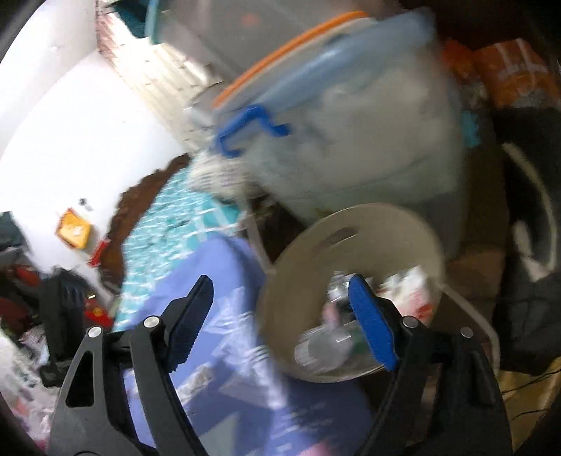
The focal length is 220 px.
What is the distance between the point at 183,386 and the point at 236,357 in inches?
4.81

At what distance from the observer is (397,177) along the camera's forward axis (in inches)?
8.87

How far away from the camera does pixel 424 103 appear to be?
0.142m

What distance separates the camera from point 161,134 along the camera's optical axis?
6.712ft

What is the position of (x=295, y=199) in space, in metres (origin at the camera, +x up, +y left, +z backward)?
(0.055, -0.029, -0.435)

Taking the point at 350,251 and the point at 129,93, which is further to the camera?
the point at 129,93

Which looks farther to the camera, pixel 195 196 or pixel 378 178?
pixel 195 196

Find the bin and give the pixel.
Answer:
(305, 246)

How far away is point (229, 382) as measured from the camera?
192 mm

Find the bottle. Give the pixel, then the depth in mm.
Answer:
(323, 346), 160 mm

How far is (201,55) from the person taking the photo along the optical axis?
0.284 metres

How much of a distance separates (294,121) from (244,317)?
0.245 metres

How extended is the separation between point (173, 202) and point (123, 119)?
4.078 feet

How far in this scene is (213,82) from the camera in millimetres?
340

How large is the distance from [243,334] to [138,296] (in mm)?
913

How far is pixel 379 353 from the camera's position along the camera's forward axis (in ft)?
0.222

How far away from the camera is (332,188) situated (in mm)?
318

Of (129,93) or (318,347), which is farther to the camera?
(129,93)

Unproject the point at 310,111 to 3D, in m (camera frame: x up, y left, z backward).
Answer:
(0.123, -0.032, -0.208)
